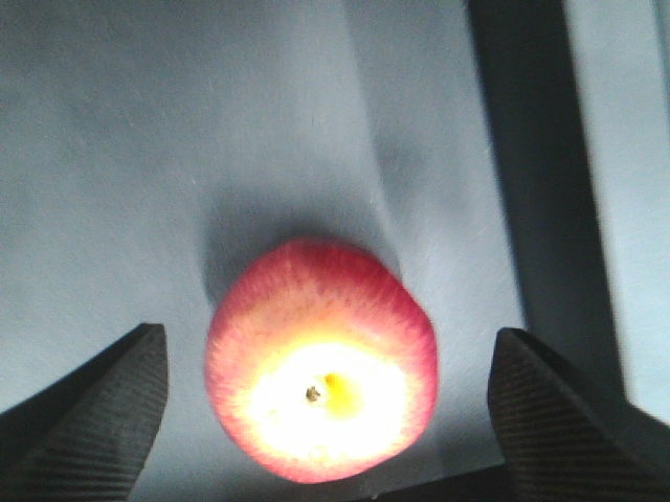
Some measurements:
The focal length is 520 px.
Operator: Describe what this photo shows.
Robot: A round, apple-like fruit sits on a plain, smooth surface, with a bright glare around its stem. The tips of two gripper fingers reach in from the lower left and lower right, on either side of the fruit. A dark strip runs down the right side of the view.
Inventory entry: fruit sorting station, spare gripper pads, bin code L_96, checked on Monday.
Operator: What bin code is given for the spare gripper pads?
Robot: L_96
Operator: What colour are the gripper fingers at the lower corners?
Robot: The gripper fingers are black.
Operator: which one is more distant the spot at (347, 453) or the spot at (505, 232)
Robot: spot at (505, 232)
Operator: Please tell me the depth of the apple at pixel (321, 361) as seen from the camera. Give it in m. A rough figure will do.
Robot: 0.14
